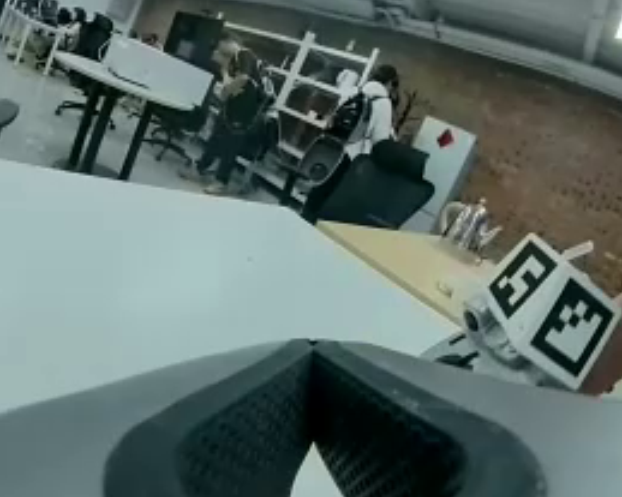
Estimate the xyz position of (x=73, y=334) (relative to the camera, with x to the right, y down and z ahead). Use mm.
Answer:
(-177, 72, 249)

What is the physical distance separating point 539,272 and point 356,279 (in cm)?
41.9

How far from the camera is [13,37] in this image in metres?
3.923

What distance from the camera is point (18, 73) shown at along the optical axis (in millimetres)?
3497

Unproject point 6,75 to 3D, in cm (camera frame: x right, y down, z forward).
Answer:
(-364.2, -186.6, 317.1)

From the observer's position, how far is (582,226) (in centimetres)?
305.0

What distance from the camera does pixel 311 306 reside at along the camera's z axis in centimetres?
48.2

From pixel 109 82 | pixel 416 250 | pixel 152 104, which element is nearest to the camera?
pixel 416 250

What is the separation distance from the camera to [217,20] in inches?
141.28

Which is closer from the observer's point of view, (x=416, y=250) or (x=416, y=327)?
(x=416, y=327)

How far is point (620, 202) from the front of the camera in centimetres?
284.9

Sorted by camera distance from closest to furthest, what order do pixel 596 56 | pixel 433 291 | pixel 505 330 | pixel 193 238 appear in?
pixel 505 330 → pixel 193 238 → pixel 433 291 → pixel 596 56

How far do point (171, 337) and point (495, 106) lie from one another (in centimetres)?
402.5

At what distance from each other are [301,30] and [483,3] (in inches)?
101.36

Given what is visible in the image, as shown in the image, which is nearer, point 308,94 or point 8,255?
point 8,255

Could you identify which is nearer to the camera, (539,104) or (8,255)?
(8,255)

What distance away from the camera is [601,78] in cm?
261.9

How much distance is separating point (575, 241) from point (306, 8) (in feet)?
14.618

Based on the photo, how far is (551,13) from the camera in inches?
100.00

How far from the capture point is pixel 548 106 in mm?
3125

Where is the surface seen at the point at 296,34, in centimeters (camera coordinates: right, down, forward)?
(-19.7, -301.8, 454.8)

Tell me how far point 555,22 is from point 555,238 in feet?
6.891

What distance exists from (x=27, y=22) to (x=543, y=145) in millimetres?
6866
